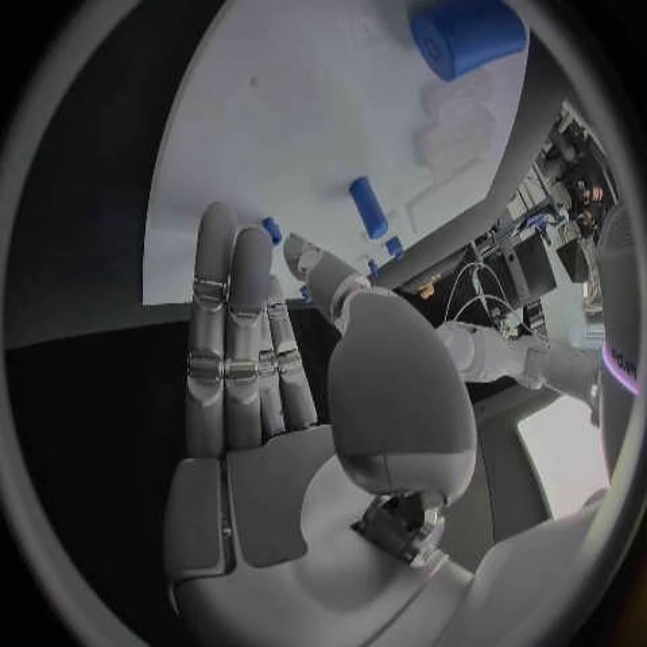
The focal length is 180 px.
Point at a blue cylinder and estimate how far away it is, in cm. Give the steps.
Location: (374, 219)
Endpoints: (355, 179), (381, 235)
Apparent size = sqrt((381 - 355)**2 + (235 - 179)**2) = 62 px
True size ~ 3.9 cm
Depth = focal length * true size / apparent size = 180 * 3.9 / 62 = 11.3 cm
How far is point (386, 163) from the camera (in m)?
0.120
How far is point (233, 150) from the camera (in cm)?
7.1
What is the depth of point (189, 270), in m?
0.132
